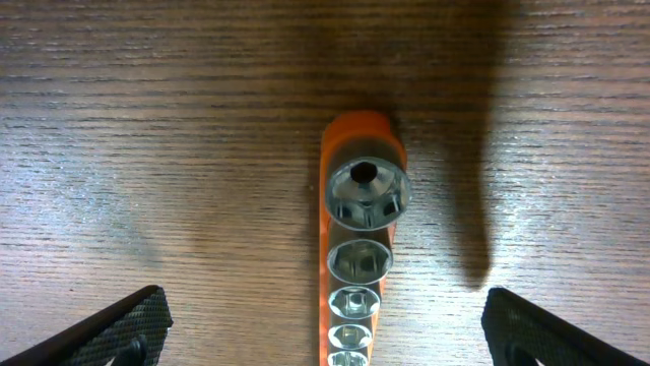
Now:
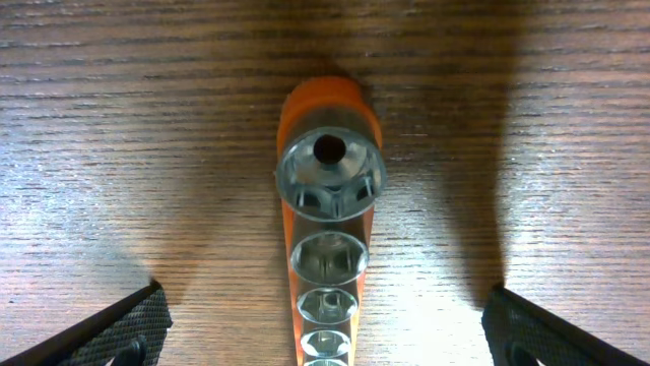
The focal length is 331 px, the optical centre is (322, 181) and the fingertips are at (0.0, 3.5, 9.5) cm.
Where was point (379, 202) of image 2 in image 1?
[401, 216]
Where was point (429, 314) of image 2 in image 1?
[440, 318]
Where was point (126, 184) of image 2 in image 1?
[184, 192]
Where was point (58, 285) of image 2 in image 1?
[113, 277]
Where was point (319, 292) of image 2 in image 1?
[346, 292]
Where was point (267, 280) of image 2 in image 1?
[297, 280]
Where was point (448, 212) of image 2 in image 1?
[460, 227]
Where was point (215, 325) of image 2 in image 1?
[246, 320]
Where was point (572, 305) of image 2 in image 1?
[573, 316]
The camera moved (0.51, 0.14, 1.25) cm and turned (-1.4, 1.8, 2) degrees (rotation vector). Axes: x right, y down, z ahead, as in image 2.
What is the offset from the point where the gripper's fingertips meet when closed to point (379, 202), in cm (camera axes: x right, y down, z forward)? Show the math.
Match in image 1: (401, 216)
Lens distortion: small
Corrected for the turn = (401, 216) rotated by (1.4, -1.8, -2) degrees = (391, 205)
Disparity in x = 391 - 379 = 12 px
Pixels from centre = 391 - 322 = 69 px
Depth = (focal length · move right - pixels from centre · move ahead) / disparity = (331 · 0.51 - 69 · 1.25) / 12 = (168.81 - 86.25) / 12 = 82.56 / 12 = 6.9 cm
Right of the camera = (x - centre x) · depth / focal length = (379 - 322) · 6.9 / 331 = 1.2 cm
Down from the camera = (y - centre y) · depth / focal length = (202 - 181) · 6.9 / 331 = 0.4 cm
Offset = (right, down, depth) - fingertips = (1.2, 0.4, 6.9) - (0.0, 3.5, 9.5) = (1.2, -3.1, -2.6) cm
Between the fingers? no
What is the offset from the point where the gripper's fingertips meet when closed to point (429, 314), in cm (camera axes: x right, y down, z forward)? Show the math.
Match in image 1: (440, 318)
Lens distortion: small
Corrected for the turn = (440, 318) rotated by (1.4, -1.8, -2) degrees = (432, 303)
Disparity in y = 303 - 314 = -11 px
Pixels from centre = 303 - 181 = 122 px
Depth = (focal length · move down - pixels from centre · move ahead) / disparity = (331 · 0.14 - 122 · 1.25) / (-11) = (46.34 - 152.5) / (-11) = -106.16 / (-11) = 9.7 cm
Right of the camera = (x - centre x) · depth / focal length = (429 - 322) · 9.7 / 331 = 3.1 cm
Down from the camera = (y - centre y) · depth / focal length = (314 - 181) · 9.7 / 331 = 3.9 cm
Offset = (right, down, depth) - fingertips = (3.1, 3.9, 9.7) - (0.0, 3.5, 9.5) = (3.1, 0.4, 0.2) cm
Between the fingers? maybe
